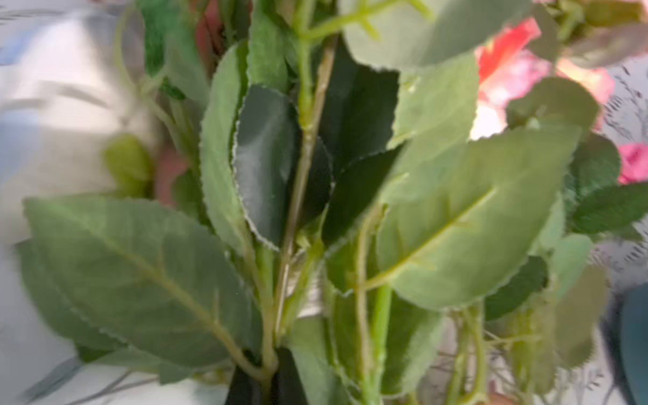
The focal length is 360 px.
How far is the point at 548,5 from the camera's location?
6.85 inches

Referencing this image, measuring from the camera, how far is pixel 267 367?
0.086 meters

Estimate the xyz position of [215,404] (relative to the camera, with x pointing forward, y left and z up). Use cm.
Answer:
(14.3, 4.3, -7.2)

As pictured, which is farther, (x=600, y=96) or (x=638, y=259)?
(x=638, y=259)

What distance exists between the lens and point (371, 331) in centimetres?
10.9

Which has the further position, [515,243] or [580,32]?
[580,32]

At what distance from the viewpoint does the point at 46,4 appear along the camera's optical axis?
134 millimetres

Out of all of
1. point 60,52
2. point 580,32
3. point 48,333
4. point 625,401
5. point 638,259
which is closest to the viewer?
point 60,52

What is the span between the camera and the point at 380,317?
0.354ft

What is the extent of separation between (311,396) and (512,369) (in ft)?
0.404

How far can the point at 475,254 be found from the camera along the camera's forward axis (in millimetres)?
110

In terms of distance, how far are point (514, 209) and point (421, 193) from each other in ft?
0.085

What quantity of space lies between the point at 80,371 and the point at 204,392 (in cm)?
4.6

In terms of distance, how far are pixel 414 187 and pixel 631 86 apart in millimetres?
393

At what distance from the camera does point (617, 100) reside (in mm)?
362

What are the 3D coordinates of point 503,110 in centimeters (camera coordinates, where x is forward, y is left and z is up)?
(15.7, -7.0, 3.6)

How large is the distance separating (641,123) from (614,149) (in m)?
0.238

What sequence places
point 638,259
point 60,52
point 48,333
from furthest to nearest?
point 638,259, point 48,333, point 60,52

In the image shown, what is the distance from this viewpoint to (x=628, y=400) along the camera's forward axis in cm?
27.0

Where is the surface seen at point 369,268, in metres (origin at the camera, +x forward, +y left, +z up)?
(0.107, -0.012, -0.017)

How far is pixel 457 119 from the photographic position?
100mm

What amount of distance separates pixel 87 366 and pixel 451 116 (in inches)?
5.54
